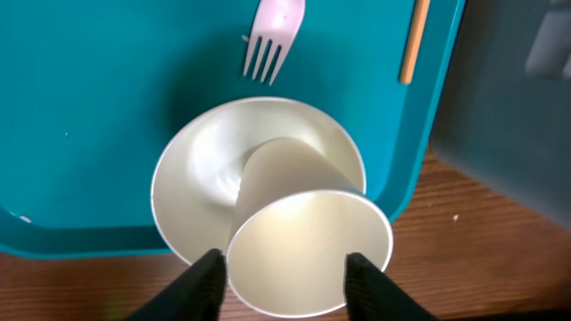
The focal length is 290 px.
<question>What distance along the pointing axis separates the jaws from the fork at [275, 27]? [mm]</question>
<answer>108 mm in the pointing direction.</answer>
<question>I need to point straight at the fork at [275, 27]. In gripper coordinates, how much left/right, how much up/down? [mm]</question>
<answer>Shift 6 mm left and 69 mm up.</answer>
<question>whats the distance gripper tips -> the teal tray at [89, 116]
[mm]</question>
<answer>approx 153 mm</answer>
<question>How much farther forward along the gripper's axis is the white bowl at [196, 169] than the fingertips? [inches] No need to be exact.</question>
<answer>The white bowl at [196, 169] is 3 in ahead.</answer>
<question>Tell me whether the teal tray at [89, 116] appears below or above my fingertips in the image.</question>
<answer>In the image, the teal tray at [89, 116] is above the fingertips.</answer>
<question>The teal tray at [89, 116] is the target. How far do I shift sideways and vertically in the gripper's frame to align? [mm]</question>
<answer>You'd move 118 mm left and 20 mm up.</answer>
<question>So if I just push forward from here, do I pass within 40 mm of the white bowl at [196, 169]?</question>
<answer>No.</answer>
